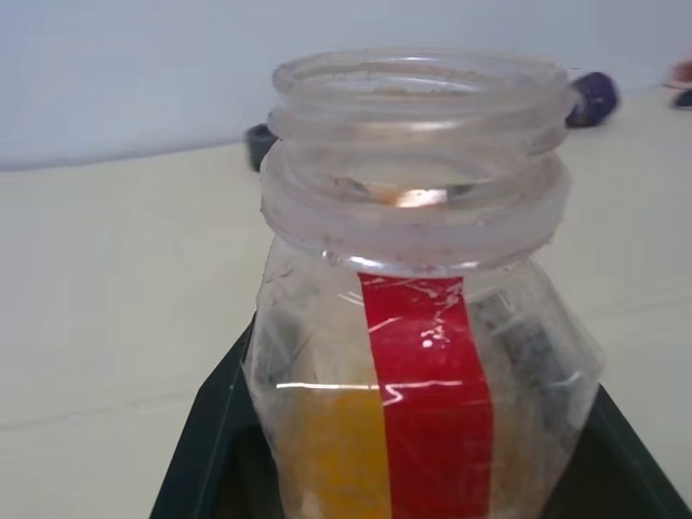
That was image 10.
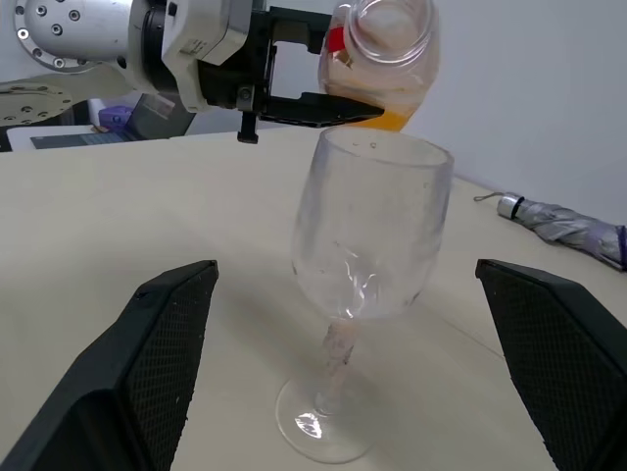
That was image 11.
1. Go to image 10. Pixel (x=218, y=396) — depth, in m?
The depth is 0.07 meters.
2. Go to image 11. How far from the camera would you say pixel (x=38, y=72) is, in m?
The depth is 0.23 meters.
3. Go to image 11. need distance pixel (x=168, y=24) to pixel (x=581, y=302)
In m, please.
I get 0.21 meters.
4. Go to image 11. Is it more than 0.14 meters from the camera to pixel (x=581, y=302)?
no
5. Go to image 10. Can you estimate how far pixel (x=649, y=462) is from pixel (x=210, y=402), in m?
Looks like 0.07 meters.
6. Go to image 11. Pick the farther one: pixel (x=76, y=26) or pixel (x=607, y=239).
Probably pixel (x=607, y=239).
